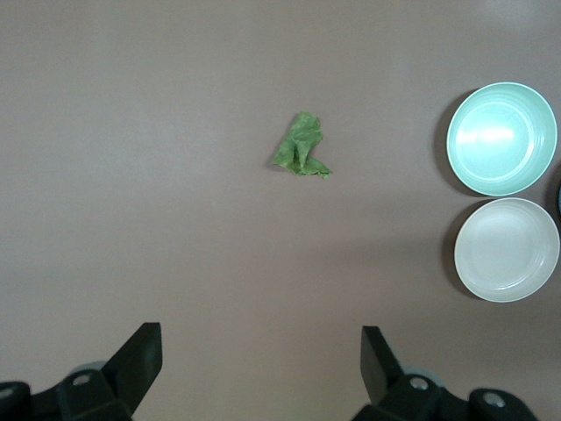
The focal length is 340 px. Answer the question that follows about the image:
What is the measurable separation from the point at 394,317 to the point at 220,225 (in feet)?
1.25

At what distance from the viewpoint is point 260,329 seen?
65.8 centimetres

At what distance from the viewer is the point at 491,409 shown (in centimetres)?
9.3

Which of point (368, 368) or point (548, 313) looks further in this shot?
point (548, 313)

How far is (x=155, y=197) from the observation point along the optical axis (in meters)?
0.62

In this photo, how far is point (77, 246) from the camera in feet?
2.07

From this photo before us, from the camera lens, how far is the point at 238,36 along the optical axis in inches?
23.23

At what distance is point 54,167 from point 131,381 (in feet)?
2.04

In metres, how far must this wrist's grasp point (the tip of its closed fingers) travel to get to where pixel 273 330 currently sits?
0.52

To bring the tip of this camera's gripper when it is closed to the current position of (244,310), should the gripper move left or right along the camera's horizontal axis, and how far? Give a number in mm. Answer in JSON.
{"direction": "left", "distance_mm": 63}

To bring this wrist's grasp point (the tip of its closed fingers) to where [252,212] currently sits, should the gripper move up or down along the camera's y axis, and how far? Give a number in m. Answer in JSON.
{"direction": "up", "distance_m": 0.065}

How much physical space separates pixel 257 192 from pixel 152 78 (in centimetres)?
27.3

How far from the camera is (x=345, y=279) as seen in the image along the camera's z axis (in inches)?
25.55

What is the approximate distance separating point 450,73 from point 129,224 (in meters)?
0.65

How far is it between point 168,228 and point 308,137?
0.30 meters

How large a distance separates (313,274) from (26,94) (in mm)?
608

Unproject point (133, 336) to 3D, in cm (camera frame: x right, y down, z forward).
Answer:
(-6.1, 4.9, 13.7)

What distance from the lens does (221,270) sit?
0.64 meters

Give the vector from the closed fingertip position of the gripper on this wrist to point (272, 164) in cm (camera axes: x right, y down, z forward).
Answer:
(-1.0, -15.3, 45.5)

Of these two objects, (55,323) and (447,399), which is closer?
(447,399)

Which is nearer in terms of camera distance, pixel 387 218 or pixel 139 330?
pixel 139 330

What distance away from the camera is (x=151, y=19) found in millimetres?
583

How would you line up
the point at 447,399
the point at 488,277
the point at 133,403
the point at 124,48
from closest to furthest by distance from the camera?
the point at 447,399 → the point at 133,403 → the point at 124,48 → the point at 488,277

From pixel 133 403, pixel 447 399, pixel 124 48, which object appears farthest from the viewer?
pixel 124 48

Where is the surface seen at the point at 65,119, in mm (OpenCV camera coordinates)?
(-389, -169, 601)

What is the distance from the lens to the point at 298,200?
629mm

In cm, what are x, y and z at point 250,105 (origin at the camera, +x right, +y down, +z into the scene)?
(-5.9, -19.4, 60.6)
